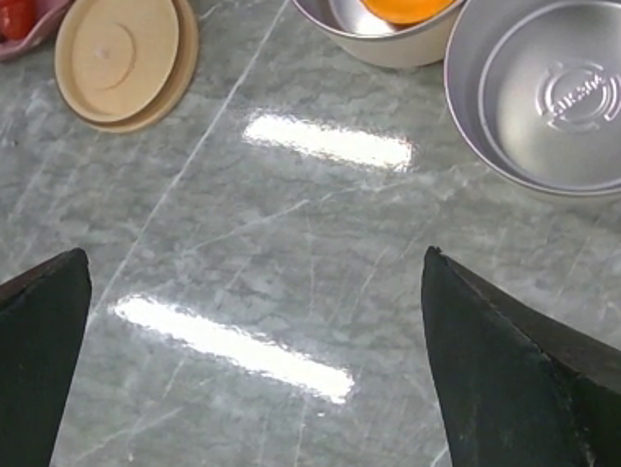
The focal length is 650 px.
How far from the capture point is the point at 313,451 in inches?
15.07

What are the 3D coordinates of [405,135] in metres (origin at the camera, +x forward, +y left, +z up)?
(0.369, -0.054, 0.056)

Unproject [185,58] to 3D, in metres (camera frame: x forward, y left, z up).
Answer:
(0.413, 0.082, 0.115)

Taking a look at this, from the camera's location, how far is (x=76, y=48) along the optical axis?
44.6 centimetres

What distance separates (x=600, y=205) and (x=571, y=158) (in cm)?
2.8

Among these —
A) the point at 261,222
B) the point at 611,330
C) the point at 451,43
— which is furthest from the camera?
the point at 261,222

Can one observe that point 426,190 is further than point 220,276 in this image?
No

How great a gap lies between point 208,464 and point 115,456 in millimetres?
72

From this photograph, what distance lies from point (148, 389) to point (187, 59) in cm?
21.8

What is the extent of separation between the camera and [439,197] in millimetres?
361

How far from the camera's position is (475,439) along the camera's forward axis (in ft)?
0.37

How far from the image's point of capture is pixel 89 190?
0.45 meters

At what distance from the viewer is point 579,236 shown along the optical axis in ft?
1.10

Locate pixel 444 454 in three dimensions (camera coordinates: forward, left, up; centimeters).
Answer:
(35.6, -7.1, -11.7)

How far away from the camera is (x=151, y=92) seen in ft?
1.37

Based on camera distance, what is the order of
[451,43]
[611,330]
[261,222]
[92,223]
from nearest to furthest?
[451,43]
[611,330]
[261,222]
[92,223]

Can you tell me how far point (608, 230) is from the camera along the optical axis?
1.084 feet

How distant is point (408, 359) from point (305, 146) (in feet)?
0.45

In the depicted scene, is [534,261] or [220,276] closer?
[534,261]

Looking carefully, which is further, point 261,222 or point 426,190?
point 261,222

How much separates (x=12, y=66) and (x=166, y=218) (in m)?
0.19

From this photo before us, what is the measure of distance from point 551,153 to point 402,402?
155 mm

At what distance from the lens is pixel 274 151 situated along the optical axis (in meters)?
0.40
